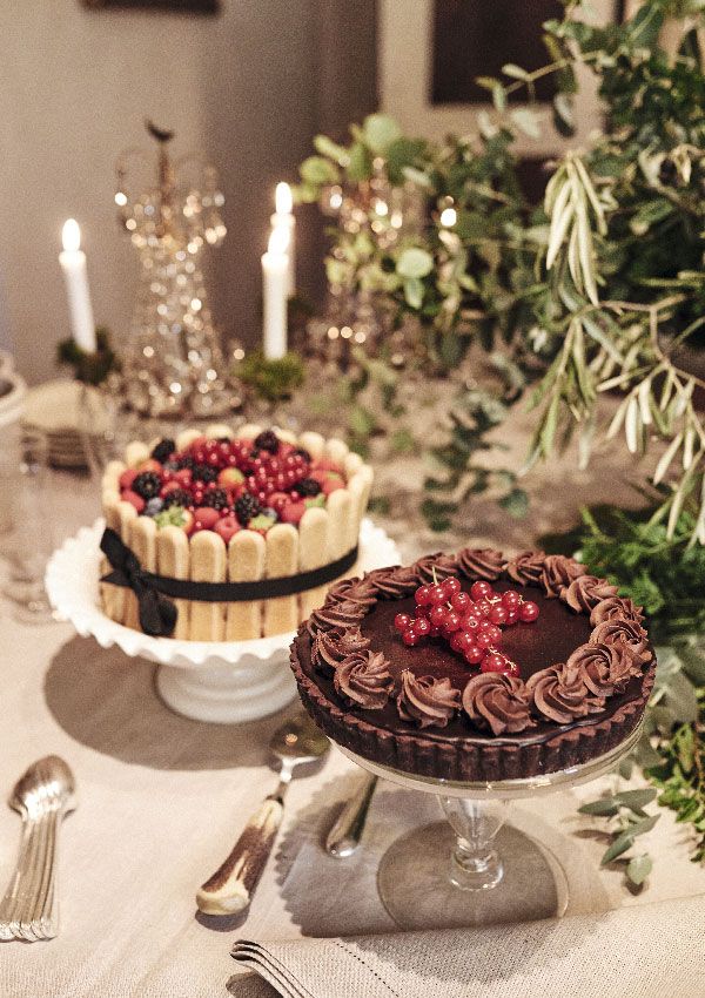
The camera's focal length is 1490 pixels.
Jaw opening for the white taper candle near x=78, y=287? No need to be exact. Say it as you would aloud.
two centimetres
Guess the length of the crystal candelabra near x=172, y=284. No need to be exact. Say it as you would aloud.
thirty-two centimetres
How long is the white taper candle near x=78, y=287 from one end to the other? No need to be exact. Say it as you would aloud.
fourteen centimetres
What would a ruler say the chocolate tart is, lengthwise? No need to be exact. Say it as you would aloud.
twenty-four centimetres
What's the camera's distance to the white ceramic cake stand near x=193, y=663? No need to be exact. Say it as you would aloud.
one hundred eighteen centimetres
